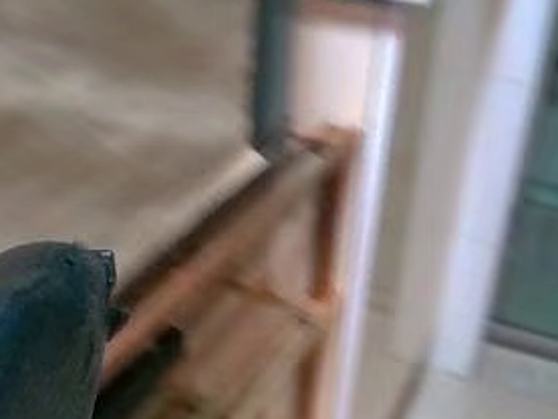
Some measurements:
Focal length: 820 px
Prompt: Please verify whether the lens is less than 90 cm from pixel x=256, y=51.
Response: Yep

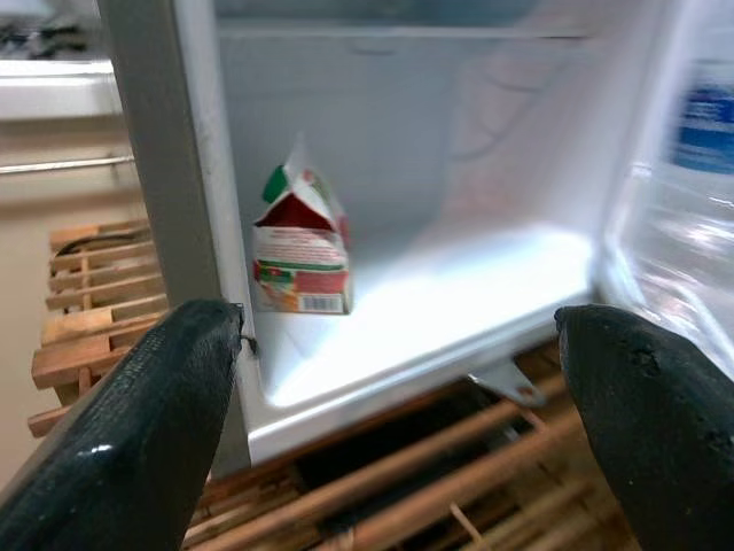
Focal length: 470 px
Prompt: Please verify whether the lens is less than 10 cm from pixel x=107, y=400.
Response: Yep

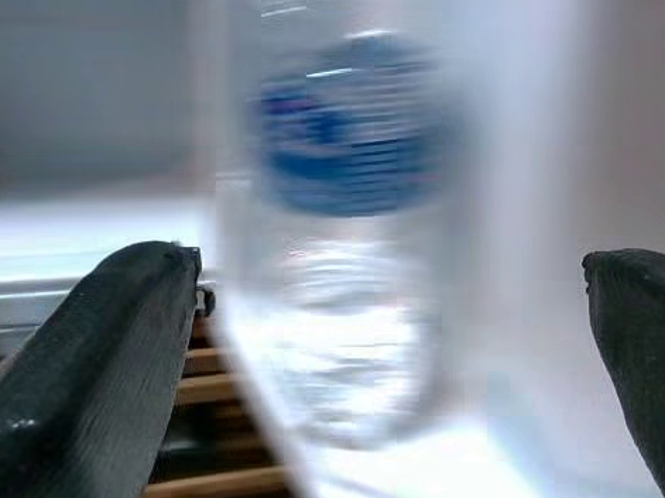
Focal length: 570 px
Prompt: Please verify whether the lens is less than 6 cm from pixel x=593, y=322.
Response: Nope

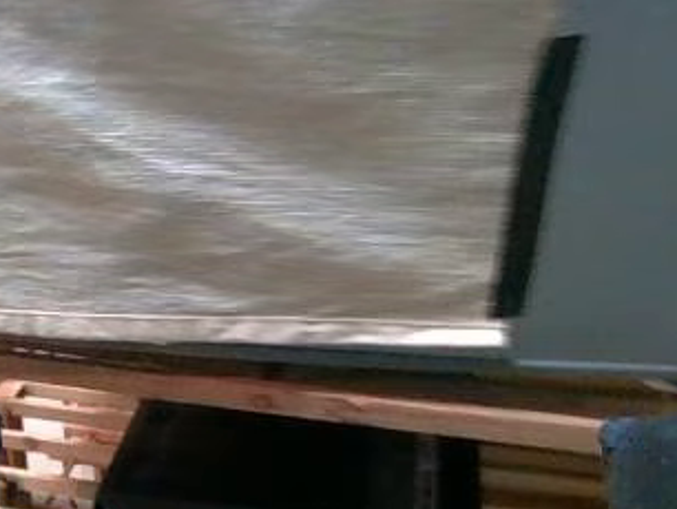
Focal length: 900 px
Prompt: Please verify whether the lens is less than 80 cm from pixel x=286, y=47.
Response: Yep

